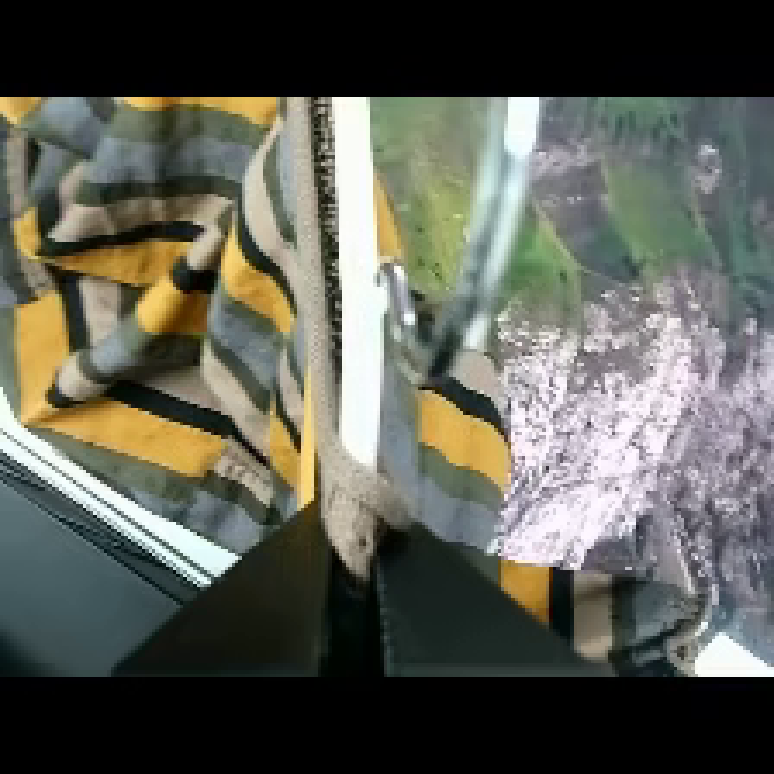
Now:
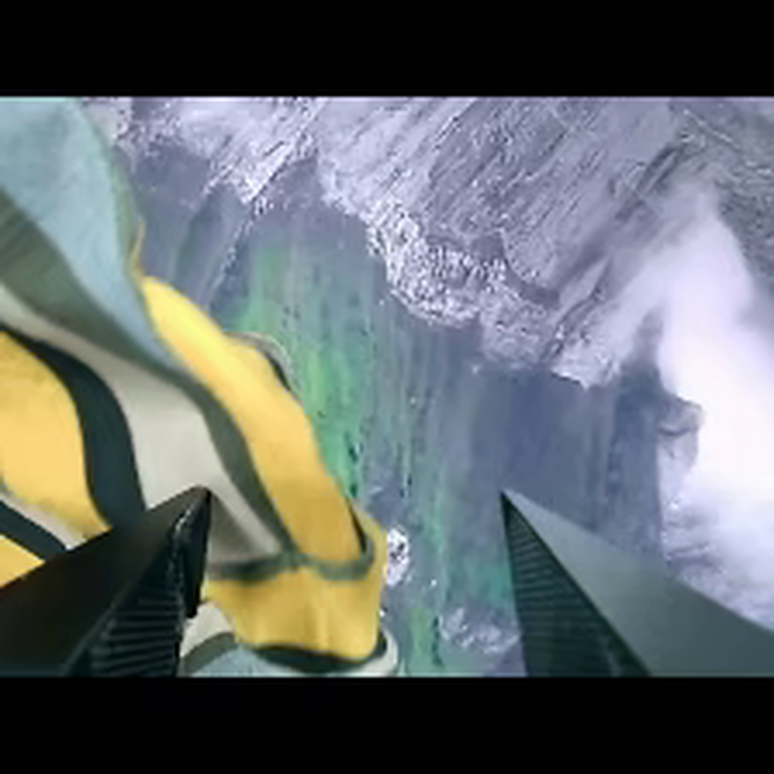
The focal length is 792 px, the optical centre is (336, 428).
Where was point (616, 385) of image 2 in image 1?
out of view
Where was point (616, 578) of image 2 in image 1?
on the gripper
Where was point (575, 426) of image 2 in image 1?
out of view
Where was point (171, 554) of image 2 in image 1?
on the gripper
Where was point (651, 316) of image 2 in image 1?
out of view
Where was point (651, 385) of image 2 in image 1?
out of view
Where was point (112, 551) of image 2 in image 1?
on the gripper
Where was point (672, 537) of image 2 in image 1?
out of view
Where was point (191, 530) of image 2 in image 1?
on the gripper
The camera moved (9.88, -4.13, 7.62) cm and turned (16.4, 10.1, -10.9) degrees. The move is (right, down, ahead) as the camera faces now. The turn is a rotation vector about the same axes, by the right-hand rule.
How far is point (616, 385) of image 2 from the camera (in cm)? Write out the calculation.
Same point in image 1: out of view, so can't triangulate
Depth ≈ 47.5 cm
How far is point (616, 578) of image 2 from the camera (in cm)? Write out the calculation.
Same point in image 1: it moves with the camera, so can't triangulate
Depth ≈ 12.1 cm
